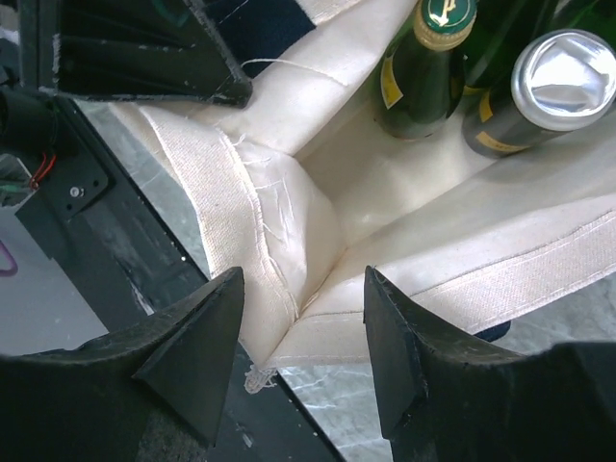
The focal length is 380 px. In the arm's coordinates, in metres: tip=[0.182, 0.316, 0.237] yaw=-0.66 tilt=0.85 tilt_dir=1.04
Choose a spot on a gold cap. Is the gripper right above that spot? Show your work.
Gold cap: at (440, 38)
Spot straight below the gripper: (315, 264)
Gap right in the image ~ 0.059 m
Gap up in the image ~ 0.109 m
Image right, in the arm's axes = (cos(yaw), sin(yaw)) = (cos(-0.66), sin(-0.66)) = (0.790, -0.613)
Image up, in the arm's axes = (-sin(yaw), cos(yaw)) = (0.613, 0.790)
Move = gap right * image right + gap up * image up = 0.059 * (0.790, -0.613) + 0.109 * (0.613, 0.790) = (0.113, 0.050) m
Goal = tip + move = (0.182, 0.316) + (0.113, 0.050) = (0.295, 0.366) m
Length of the move = sqrt(0.113**2 + 0.050**2) = 0.124 m
Lined up (within 0.02 m)? 0.124 >= 0.02, so no
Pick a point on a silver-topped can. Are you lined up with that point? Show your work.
Silver-topped can: at (560, 86)
Spot straight below the gripper: (315, 264)
Gap right in the image ~ 0.130 m
Gap up in the image ~ 0.096 m
Image right, in the arm's axes = (cos(yaw), sin(yaw)) = (cos(-0.66), sin(-0.66)) = (0.790, -0.613)
Image up, in the arm's axes = (-sin(yaw), cos(yaw)) = (0.613, 0.790)
Move = gap right * image right + gap up * image up = 0.130 * (0.790, -0.613) + 0.096 * (0.613, 0.790) = (0.162, -0.004) m
Goal = tip + move = (0.182, 0.316) + (0.162, -0.004) = (0.344, 0.312) m
Length of the move = sqrt(0.162**2 + (-0.004)**2) = 0.162 m
Lined up (within 0.02 m)? 0.162 >= 0.02, so no
